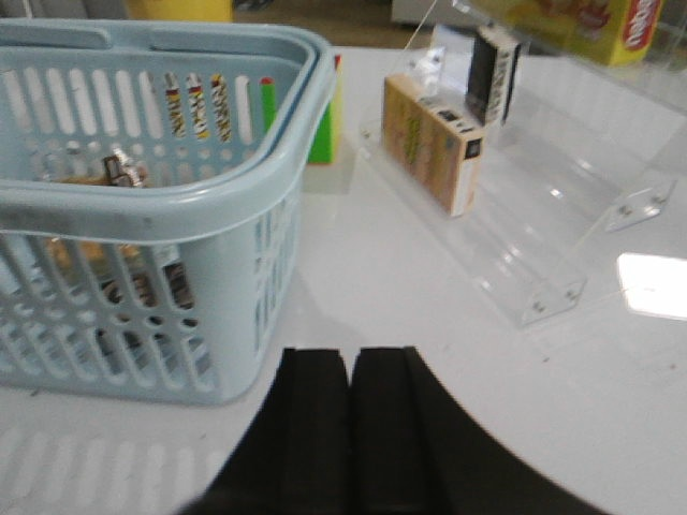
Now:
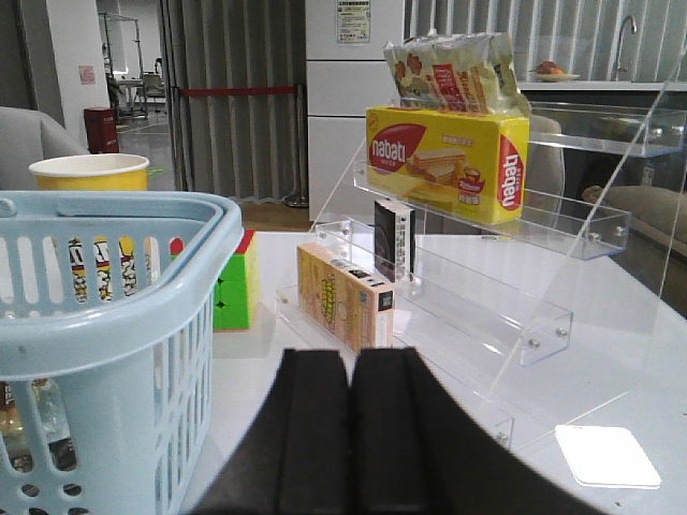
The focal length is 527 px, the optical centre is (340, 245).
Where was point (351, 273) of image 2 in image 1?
[439, 115]
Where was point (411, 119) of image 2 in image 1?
out of view
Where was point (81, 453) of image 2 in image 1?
[196, 296]
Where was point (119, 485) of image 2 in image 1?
[230, 319]
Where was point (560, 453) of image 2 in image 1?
[631, 310]
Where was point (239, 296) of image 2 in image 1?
[323, 129]
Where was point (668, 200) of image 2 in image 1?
out of view
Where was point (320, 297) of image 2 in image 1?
[403, 136]
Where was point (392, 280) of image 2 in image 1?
[482, 124]
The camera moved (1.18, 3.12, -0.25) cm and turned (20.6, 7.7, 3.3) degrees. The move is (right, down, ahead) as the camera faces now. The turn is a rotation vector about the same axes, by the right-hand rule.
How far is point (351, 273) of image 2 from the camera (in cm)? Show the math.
In image 1: (439, 115)
Lens distortion: small
Corrected for the turn = (439, 115) rotated by (-20.6, -7.7, -3.3) degrees = (363, 305)
Parallax in y = 305 - 273 = 32 px
Pixels from centre = 305 - 245 = 60 px
Depth = (focal length * move down - pixels from centre * move ahead) / parallax = (527 * 3.12 - 60 * (-0.25)) / 32 = (1644.24 - (-15)) / 32 = 1659.24 / 32 = 51.9 cm
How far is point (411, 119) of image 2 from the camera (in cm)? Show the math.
In image 1: out of view, so can't triangulate
Depth by eye: about 52.4 cm
